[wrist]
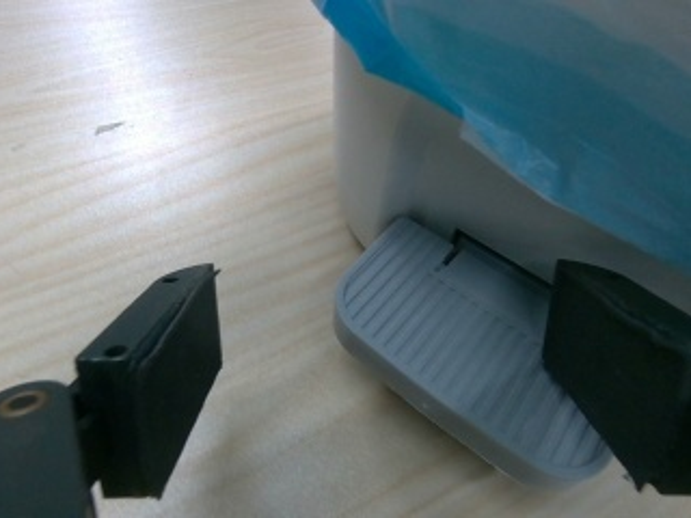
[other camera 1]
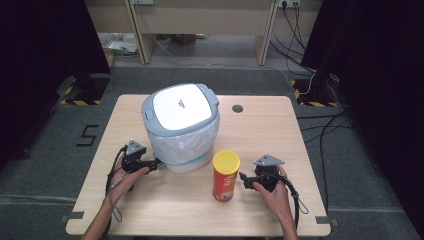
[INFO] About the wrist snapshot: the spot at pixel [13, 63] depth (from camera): 21.3 centimeters
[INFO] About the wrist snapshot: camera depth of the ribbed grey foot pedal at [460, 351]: 11.3 centimeters
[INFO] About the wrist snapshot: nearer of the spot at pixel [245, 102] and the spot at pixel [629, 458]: The spot at pixel [629, 458]
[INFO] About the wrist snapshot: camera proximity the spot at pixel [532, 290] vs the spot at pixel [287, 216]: The spot at pixel [532, 290]
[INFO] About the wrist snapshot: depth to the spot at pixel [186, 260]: 15.1 centimeters
